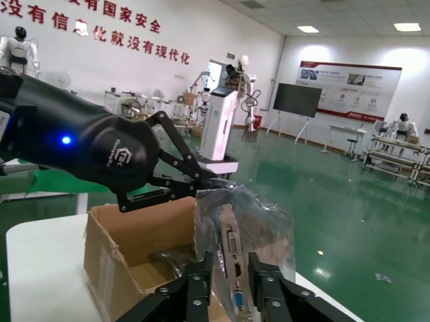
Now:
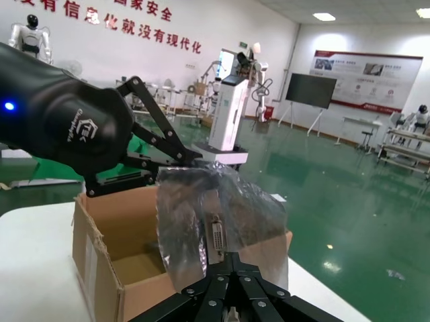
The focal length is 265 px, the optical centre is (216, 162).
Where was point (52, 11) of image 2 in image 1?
[40, 22]
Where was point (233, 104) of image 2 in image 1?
[223, 114]
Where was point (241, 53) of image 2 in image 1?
[230, 65]
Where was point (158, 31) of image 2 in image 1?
[147, 43]
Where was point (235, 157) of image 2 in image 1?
[226, 167]
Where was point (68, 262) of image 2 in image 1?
[78, 273]
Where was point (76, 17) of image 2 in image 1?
[64, 29]
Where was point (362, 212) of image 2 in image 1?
[350, 217]
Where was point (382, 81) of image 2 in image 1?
[365, 90]
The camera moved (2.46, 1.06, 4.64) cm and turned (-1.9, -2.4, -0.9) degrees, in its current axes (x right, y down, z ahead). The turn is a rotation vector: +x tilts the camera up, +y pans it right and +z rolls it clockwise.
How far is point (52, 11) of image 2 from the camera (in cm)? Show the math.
In image 1: (40, 22)
Lens distortion: small
With the camera's turn undone = (40, 22) rotated by (1.9, 2.4, 0.9) degrees = (55, 12)
Parallax in x = 55 - 52 = 3 px, too small to triangulate
Estimated depth ~ 498.4 cm
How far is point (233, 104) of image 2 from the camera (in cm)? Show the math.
In image 1: (223, 114)
Lens distortion: small
With the camera's turn undone = (223, 114) rotated by (1.9, 2.4, 0.9) degrees = (235, 105)
Parallax in x = 235 - 233 = 2 px, too small to triangulate
Estimated depth ~ 324.1 cm
